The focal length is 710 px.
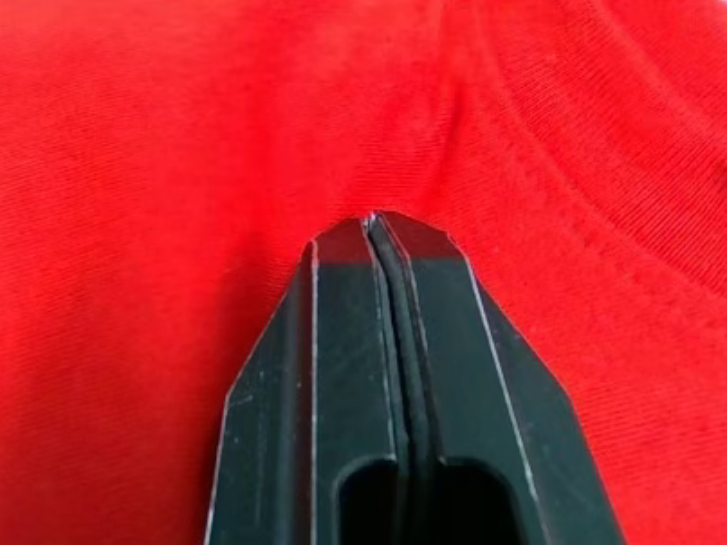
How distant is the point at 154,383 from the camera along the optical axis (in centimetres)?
8.5

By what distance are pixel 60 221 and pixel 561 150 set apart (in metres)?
0.074

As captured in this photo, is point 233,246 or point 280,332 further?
point 233,246

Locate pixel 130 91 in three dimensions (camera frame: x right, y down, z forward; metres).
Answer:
(-0.034, -0.026, 0.100)

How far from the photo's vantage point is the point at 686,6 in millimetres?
123

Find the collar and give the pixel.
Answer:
(596, 154)

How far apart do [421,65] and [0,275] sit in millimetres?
70

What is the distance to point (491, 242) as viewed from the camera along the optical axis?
0.105 metres

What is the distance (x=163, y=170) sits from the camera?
0.320ft

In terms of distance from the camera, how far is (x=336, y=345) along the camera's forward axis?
6.5cm

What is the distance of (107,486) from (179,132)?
49 mm

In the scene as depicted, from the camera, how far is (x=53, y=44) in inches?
3.97

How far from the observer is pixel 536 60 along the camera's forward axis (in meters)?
0.117

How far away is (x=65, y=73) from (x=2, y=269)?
0.031 metres

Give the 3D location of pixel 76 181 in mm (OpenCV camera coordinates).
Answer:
(-39, -12, 94)

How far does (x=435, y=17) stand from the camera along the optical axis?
0.121m

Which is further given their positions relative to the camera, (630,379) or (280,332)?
(630,379)
